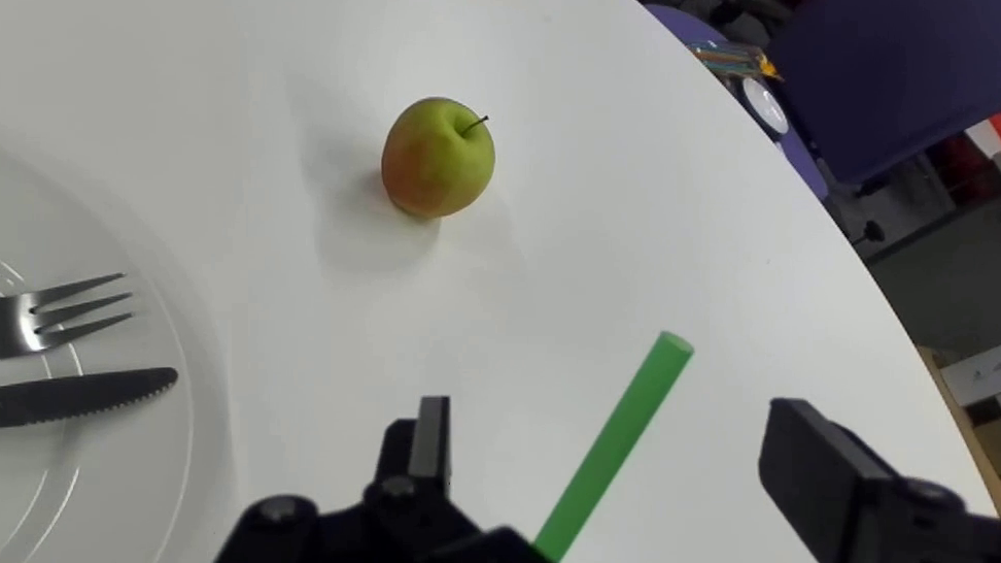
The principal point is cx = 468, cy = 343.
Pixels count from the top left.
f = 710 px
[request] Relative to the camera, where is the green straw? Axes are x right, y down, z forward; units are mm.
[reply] (41, 3, 145)
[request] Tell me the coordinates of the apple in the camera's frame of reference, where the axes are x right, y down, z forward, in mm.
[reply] (-16, -107, 407)
